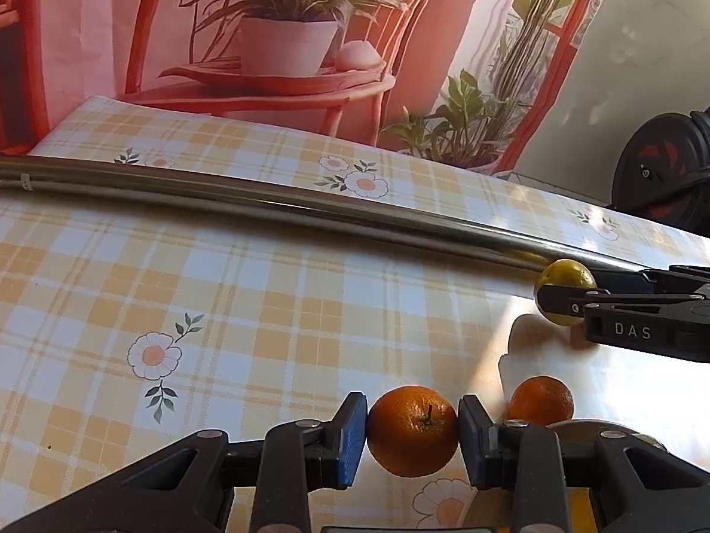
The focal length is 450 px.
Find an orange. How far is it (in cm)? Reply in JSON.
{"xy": [413, 430], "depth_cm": 12.9}
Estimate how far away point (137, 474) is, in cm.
7.2
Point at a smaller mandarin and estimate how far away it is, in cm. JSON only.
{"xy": [541, 400], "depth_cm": 24.1}
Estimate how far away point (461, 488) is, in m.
0.219
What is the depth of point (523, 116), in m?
0.933
